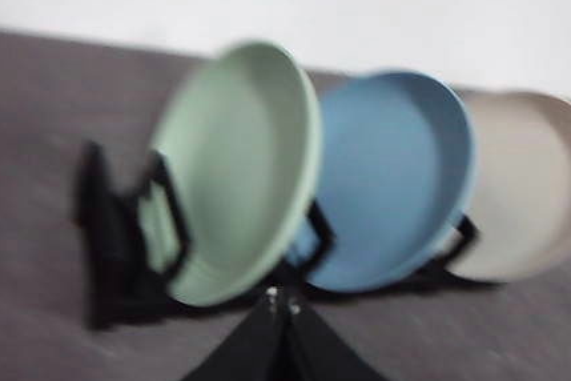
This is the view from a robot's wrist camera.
The green plate at x=240, y=172, left of the hand or right of it? Tell me briefly.
Answer: Left!
How far in front of the tool tip does the green plate at x=240, y=172 sit along the gripper's pointing direction, ignoring sideways offset? Tell me briefly.
Answer: 31 centimeters in the pointing direction.
